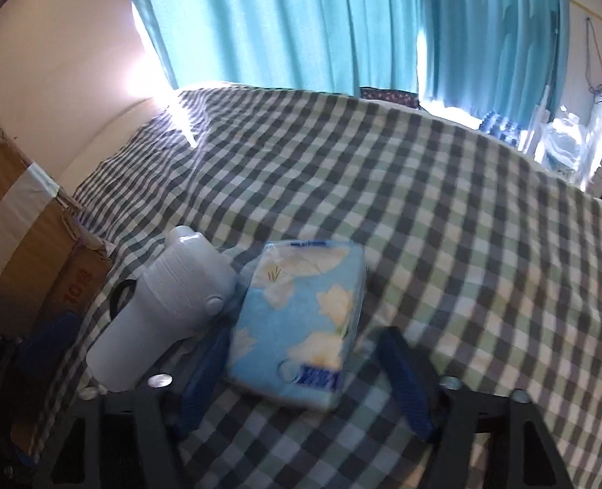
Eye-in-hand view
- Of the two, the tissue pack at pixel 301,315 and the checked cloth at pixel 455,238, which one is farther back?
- The checked cloth
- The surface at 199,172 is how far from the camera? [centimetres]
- Roughly 20.2 centimetres
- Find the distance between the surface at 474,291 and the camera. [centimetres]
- Roughly 10.3 centimetres
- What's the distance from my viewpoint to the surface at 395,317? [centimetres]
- Roughly 10.6 centimetres
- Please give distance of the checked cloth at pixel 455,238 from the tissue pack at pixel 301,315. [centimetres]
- Roughly 9.0 centimetres
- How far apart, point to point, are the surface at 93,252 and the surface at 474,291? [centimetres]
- Roughly 24.3 centimetres
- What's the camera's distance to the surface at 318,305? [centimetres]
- Roughly 9.9 centimetres
